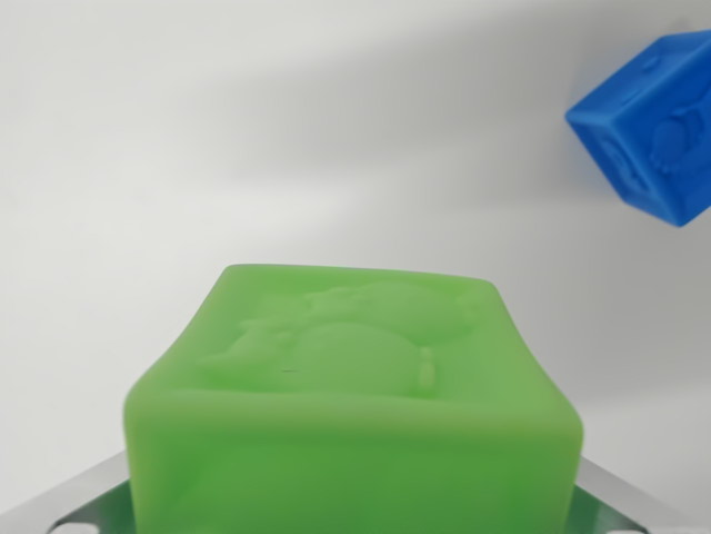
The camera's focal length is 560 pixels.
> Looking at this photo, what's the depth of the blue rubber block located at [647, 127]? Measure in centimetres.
Roughly 21.7 cm from the viewpoint.
